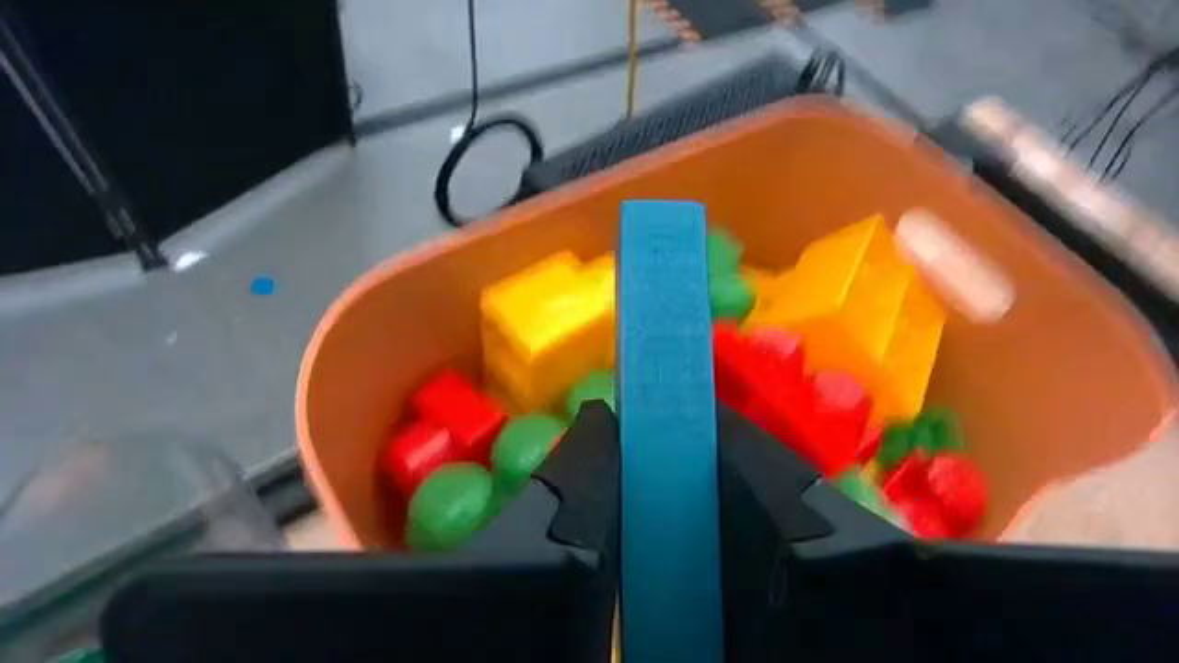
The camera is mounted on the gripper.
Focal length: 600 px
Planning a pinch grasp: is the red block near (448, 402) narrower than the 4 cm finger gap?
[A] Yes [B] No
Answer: [A] Yes
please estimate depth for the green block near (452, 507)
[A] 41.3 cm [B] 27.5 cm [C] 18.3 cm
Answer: [C] 18.3 cm
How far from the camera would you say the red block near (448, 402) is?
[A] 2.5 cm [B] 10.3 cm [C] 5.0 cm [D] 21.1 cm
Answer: [D] 21.1 cm
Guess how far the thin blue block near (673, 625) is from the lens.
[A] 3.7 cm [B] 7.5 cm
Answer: [B] 7.5 cm
